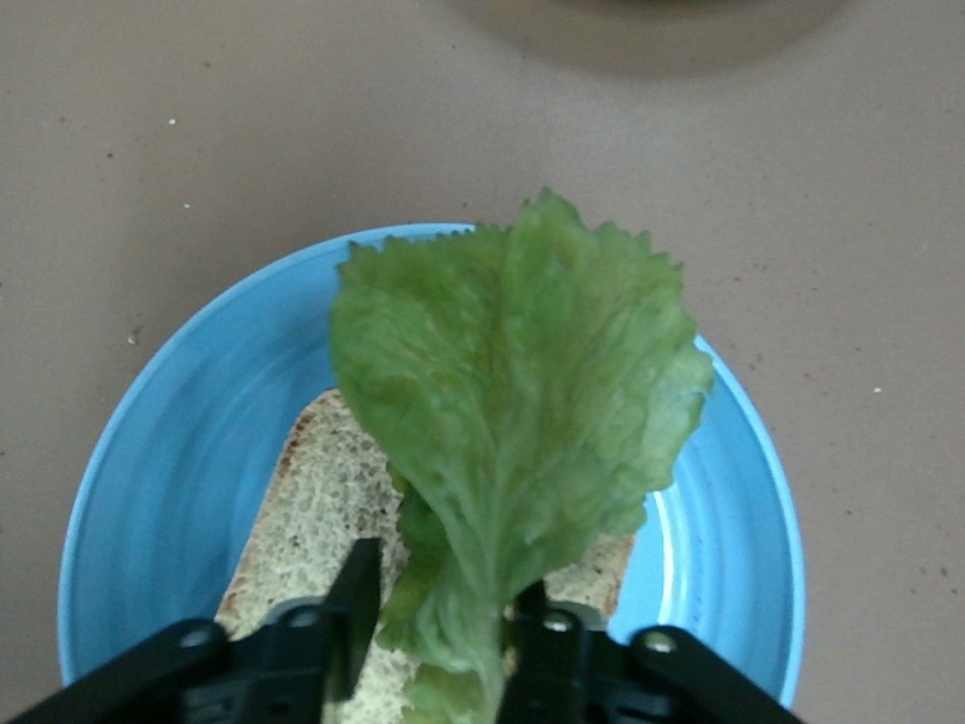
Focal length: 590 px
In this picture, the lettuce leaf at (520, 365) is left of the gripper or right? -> right
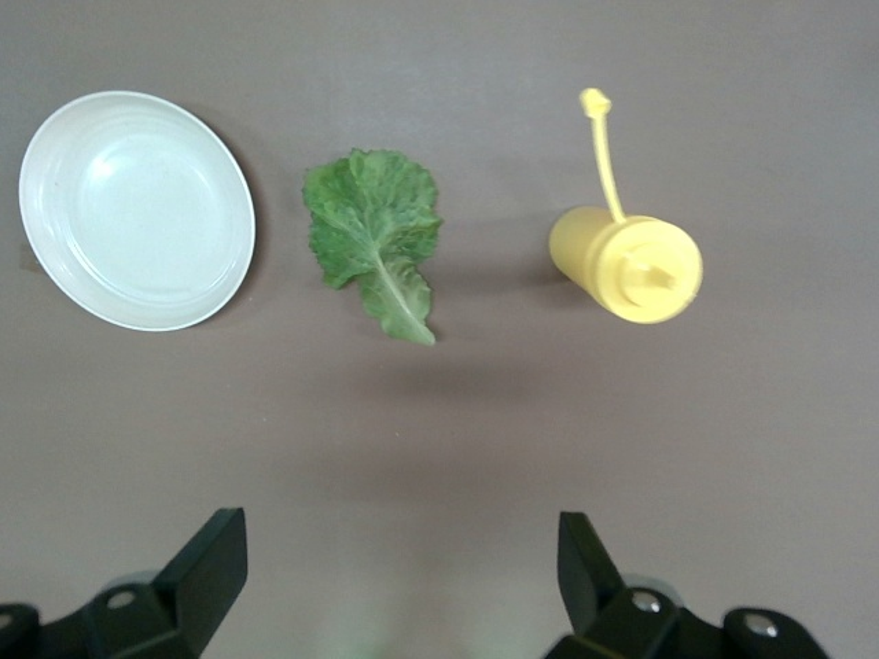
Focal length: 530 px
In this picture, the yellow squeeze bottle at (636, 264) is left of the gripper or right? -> right
